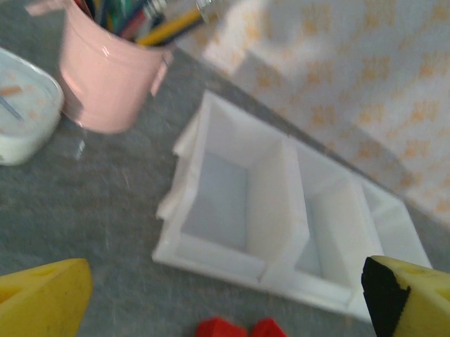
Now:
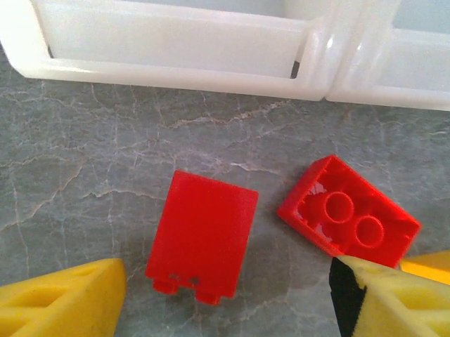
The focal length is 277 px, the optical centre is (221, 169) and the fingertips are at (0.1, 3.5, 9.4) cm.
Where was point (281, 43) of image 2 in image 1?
[257, 268]
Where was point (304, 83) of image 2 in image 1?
[262, 285]
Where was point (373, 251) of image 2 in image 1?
out of view
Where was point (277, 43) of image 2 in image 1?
[256, 268]
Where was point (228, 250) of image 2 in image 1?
out of view
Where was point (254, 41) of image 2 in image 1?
[249, 266]
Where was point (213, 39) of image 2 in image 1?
[236, 263]
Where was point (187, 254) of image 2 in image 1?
out of view
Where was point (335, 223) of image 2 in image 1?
out of view
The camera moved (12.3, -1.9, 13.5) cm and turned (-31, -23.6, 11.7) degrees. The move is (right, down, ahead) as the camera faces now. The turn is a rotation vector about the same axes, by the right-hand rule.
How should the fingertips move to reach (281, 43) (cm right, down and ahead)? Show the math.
Same point in image 1: (257, 268)
Lens distortion: small
Without the rotation = (257, 268) rotated by (31, 23.6, -11.7) degrees = (392, 92)
Disparity in x = 392 − 281 = 111 px
Pixels from centre = 392 − 221 = 171 px
Depth = (focal length × move right − pixels from centre × move ahead) ÷ disparity = (277 × 12.3 − 171 × 13.5) ÷ 111 = (3407.1 − 2308.5) ÷ 111 = 1098.6 ÷ 111 = 9.9 cm
Right of the camera = (x − centre x) × depth ÷ focal length = (281 − 221) × 9.9 ÷ 277 = 2.1 cm
Down from the camera = (y − centre y) × depth ÷ focal length = (43 − 169) × 9.9 ÷ 277 = -4.5 cm
From the fingertips = (right, down, depth) − fingertips = (2.1, -4.5, 9.9) − (0.1, 3.5, 9.4) = (2.0, -8.0, 0.5) cm
Would closing now pinch that exact spot? no
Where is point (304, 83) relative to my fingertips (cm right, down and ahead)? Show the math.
Same point in image 1: (262, 285)
Lens distortion: small
Without the rotation = (262, 285) rotated by (31, 23.6, -11.7) degrees = (399, 109)
Disparity in x = 399 − 304 = 95 px
Pixels from centre = 399 − 221 = 178 px
Depth = (focal length × move right − pixels from centre × move ahead) ÷ disparity = (277 × 12.3 − 178 × 13.5) ÷ 95 = (3407.1 − 2403) ÷ 95 = 1004.1 ÷ 95 = 10.6 cm
Right of the camera = (x − centre x) × depth ÷ focal length = (304 − 221) × 10.6 ÷ 277 = 3.2 cm
Down from the camera = (y − centre y) × depth ÷ focal length = (83 − 169) × 10.6 ÷ 277 = -3.3 cm
From the fingertips = (right, down, depth) − fingertips = (3.2, -3.3, 10.6) − (0.1, 3.5, 9.4) = (3.1, -6.8, 1.2) cm
Would closing now pinch that exact spot? no
